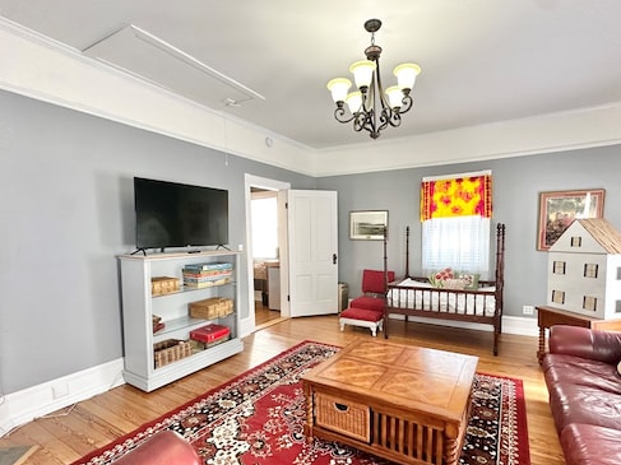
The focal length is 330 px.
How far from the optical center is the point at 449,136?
487 cm

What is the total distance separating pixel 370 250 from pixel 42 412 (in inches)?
177

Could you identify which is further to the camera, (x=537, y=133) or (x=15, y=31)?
(x=537, y=133)

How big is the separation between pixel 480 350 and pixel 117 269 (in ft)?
13.1

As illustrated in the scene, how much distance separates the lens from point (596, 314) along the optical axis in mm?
2954

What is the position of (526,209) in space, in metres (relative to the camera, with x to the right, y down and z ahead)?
(2.89, -0.28, 4.40)

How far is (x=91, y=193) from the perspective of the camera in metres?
2.94

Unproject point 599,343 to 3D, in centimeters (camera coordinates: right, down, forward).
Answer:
(219, 85, 238)

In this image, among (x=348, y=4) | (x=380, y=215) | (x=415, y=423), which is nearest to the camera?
(x=415, y=423)

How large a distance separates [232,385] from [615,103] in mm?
5205

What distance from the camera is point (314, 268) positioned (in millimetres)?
5496

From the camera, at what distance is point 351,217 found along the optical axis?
573 cm

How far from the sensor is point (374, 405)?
184 cm

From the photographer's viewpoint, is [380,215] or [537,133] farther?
[380,215]

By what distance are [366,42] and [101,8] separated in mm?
1865

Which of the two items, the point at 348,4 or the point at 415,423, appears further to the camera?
the point at 348,4

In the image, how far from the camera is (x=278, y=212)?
5.50 m

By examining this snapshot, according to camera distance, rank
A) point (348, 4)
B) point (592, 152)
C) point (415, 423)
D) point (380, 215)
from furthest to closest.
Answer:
point (380, 215)
point (592, 152)
point (348, 4)
point (415, 423)

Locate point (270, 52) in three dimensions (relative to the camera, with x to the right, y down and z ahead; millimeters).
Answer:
(-321, -1462, 2871)

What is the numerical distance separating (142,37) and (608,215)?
5.25 meters

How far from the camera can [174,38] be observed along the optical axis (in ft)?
8.88

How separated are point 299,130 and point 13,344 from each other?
13.0 ft

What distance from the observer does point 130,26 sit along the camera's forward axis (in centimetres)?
254
